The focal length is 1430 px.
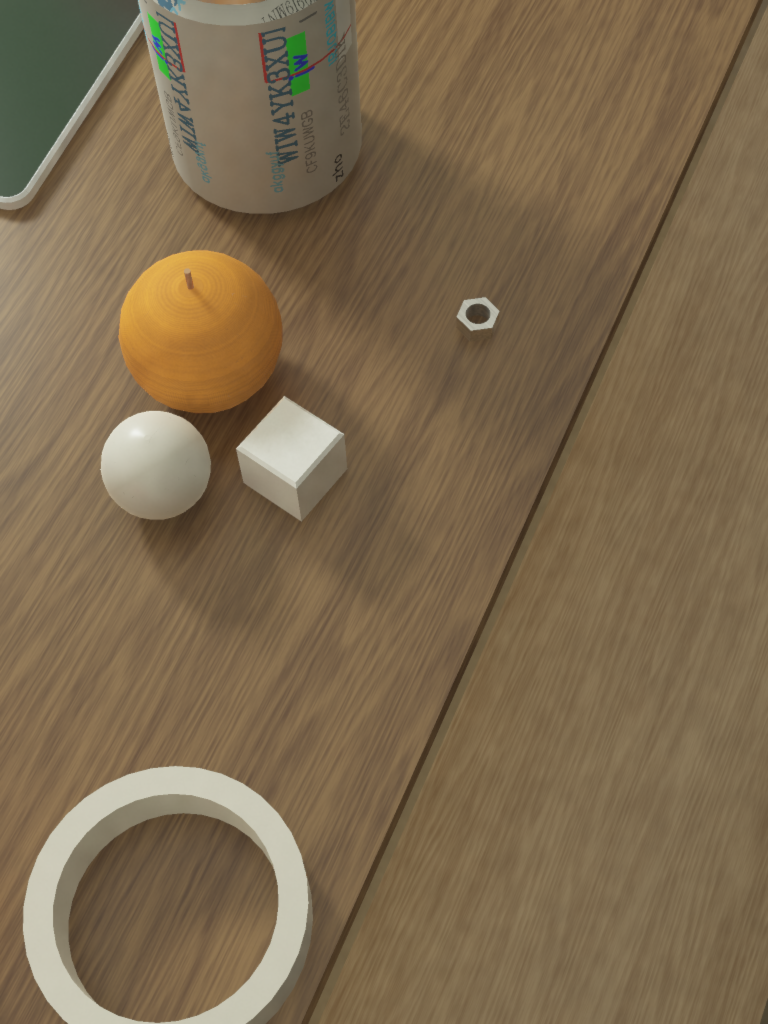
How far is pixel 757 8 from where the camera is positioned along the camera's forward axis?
2.308 ft

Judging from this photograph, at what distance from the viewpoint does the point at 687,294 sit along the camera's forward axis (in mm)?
1412

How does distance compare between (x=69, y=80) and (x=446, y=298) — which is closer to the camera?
(x=446, y=298)

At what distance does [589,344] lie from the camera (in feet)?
2.005

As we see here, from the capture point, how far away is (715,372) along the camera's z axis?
1368mm

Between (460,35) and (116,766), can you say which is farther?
(460,35)

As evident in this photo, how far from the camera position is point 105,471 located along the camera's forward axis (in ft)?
1.808

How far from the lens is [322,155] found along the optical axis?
0.622 metres

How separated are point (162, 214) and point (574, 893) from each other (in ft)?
2.315

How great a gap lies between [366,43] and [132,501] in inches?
11.14

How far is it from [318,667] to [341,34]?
0.255 meters

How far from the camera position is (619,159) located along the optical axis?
2.161 ft

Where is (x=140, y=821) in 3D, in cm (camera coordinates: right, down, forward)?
(-8.8, 11.2, 51.6)

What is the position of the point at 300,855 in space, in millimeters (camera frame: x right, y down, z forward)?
(-28, 117, 487)

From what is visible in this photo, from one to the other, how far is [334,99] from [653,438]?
0.790 m

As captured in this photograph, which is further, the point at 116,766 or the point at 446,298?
the point at 446,298

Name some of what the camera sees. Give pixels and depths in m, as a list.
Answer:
- cube (292,458): 0.553 m
- ball (155,465): 0.541 m

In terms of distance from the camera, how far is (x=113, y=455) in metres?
0.547
